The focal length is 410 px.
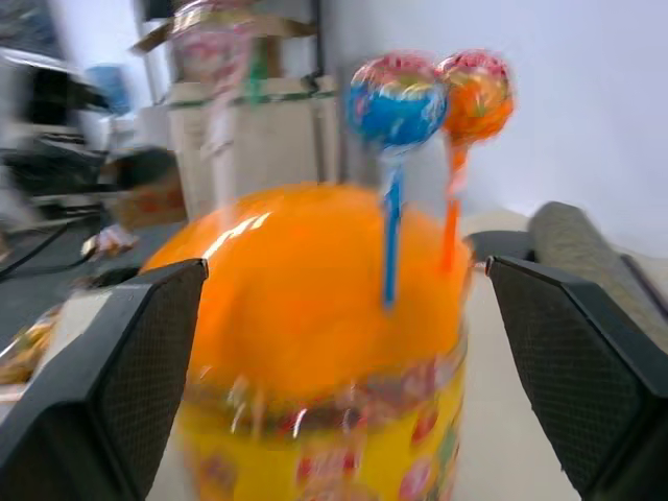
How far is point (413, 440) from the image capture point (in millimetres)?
163

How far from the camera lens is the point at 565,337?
72 millimetres

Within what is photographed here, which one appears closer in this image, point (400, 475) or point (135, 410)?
point (135, 410)

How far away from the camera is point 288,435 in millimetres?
144

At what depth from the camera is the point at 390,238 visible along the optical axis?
14.1 cm

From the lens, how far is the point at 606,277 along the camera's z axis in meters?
0.41

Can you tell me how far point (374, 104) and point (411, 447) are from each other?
0.429 feet

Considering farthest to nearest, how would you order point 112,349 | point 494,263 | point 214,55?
point 214,55
point 494,263
point 112,349

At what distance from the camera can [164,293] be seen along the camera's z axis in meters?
0.08

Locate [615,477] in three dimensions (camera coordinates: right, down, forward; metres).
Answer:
(0.044, 0.035, 0.063)

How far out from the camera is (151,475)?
0.07m

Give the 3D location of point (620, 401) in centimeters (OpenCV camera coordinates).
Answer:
(4.4, 2.3, 6.1)

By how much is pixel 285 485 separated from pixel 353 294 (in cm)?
7.8

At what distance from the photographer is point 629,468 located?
60mm

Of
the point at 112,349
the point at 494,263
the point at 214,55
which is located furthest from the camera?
the point at 214,55

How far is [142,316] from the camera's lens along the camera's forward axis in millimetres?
67

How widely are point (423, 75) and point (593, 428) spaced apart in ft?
0.35

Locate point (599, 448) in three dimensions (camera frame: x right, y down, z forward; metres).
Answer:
(0.043, 0.032, 0.065)

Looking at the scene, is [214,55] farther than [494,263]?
Yes

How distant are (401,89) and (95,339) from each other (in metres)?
0.11

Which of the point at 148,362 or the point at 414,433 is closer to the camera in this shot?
the point at 148,362

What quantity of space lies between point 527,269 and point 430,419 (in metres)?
0.10

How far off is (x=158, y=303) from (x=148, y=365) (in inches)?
0.43
